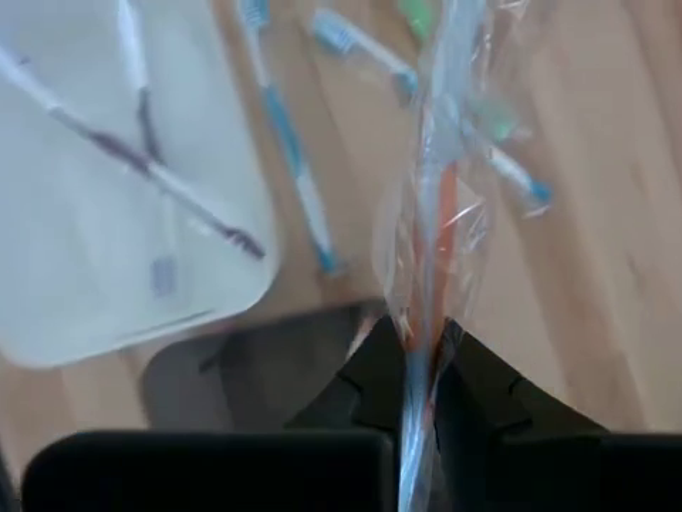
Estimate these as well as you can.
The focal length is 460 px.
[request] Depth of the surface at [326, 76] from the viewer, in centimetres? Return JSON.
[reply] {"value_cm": 29.2}
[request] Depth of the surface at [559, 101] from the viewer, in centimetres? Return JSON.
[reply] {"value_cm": 28.3}
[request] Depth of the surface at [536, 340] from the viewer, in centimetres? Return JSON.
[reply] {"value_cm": 28.9}
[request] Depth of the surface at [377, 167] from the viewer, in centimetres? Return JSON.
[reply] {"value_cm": 29.2}
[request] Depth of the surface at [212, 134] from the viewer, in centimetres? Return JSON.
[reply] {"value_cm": 29.1}
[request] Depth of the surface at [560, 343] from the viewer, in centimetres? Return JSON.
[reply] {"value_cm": 28.8}
